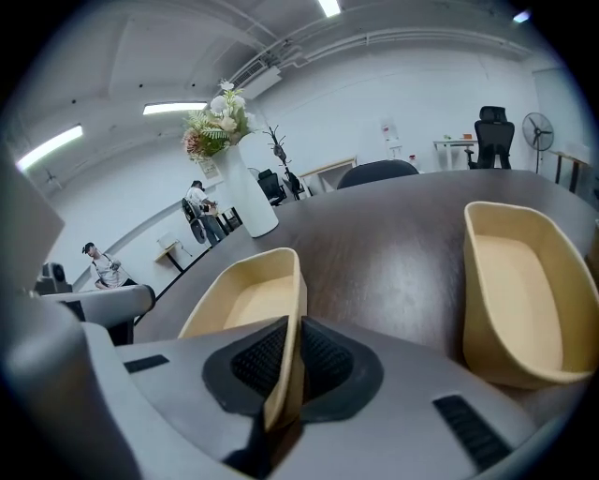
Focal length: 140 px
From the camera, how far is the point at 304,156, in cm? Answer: Roughly 277.9 centimeters from the viewpoint.
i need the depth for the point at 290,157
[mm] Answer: The depth is 2903 millimeters.
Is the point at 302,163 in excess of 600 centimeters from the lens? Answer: no
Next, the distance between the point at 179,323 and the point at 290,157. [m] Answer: Somewhere around 3.479 meters.
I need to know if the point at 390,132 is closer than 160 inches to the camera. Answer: yes
